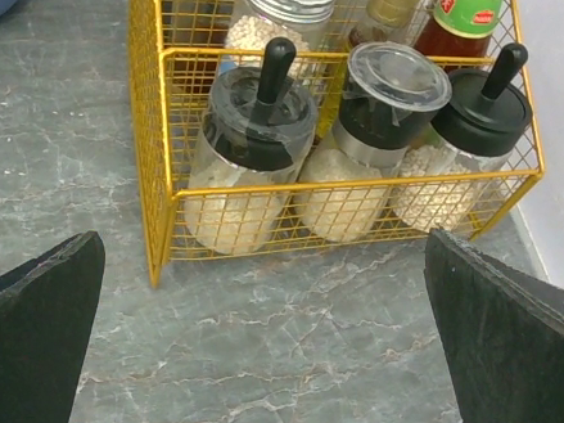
In the image, does the sauce bottle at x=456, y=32 appear up or down from the black knobbed lid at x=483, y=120?
A. up
B. down

A

Seen in this image, does the black knobbed lid lie right or left of the gripper?
A. right
B. left

A

what sideways direction should the sauce bottle move in to be centred in the image horizontally?
A. left
B. right

A

Can you tell me whether moving the gripper 10 centimetres forward would bring its fingertips beyond the sauce bottle?
A. No
B. Yes

A

Moving 20 centimetres along the pointing direction, do the gripper's fingertips undershoot the black knobbed lid?
A. Yes
B. No

B

